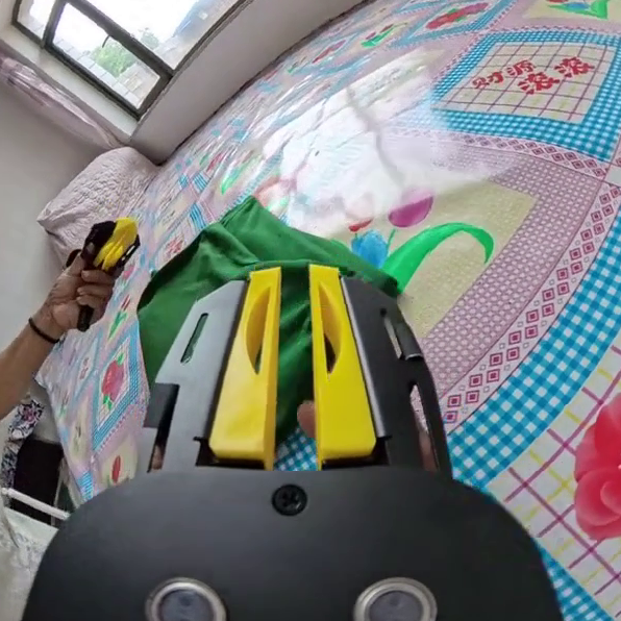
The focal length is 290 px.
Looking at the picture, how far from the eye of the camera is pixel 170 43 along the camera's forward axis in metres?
1.331

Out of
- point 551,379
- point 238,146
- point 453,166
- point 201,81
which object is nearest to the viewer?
point 551,379

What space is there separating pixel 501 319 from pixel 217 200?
0.632 m

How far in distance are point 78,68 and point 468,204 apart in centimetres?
297.4

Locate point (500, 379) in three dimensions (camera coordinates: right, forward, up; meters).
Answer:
(0.112, 0.151, -0.043)

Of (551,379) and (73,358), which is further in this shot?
(73,358)

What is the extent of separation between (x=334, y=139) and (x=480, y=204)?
0.290m

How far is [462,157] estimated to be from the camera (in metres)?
0.235

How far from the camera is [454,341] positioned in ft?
0.577

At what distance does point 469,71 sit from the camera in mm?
274

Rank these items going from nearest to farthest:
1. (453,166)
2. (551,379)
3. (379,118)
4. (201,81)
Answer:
(551,379), (453,166), (379,118), (201,81)

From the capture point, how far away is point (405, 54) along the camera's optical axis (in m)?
0.400

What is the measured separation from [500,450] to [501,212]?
0.550 ft

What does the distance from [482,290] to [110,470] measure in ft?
1.924

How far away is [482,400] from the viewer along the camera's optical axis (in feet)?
0.502

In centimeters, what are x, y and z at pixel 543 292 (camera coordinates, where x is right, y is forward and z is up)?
(14.8, 15.2, 0.8)

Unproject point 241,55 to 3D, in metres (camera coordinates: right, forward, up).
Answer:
(-0.397, 1.273, 1.483)

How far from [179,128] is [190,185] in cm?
136.2

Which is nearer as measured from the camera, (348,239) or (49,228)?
(348,239)

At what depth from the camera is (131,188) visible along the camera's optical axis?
1.886 metres

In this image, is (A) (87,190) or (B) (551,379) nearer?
(B) (551,379)

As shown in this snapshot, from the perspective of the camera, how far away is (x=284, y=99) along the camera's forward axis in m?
0.715

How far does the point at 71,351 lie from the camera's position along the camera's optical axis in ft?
3.676
